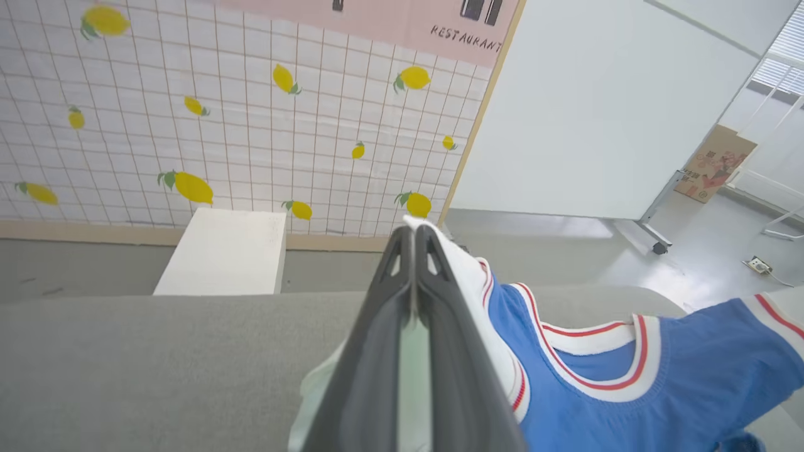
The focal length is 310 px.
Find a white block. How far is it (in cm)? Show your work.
Location: (226, 251)
Edges: (174, 251), (284, 251)
Apparent span = 284 − 174 = 110 px
Physical span ≈ 23.6 cm
Distance = focal length × physical span ÷ apparent span = 310 × 23.6 ÷ 110 = 66.5 cm
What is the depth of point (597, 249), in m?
1.348
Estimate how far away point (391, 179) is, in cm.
84.9
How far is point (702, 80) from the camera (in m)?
1.106
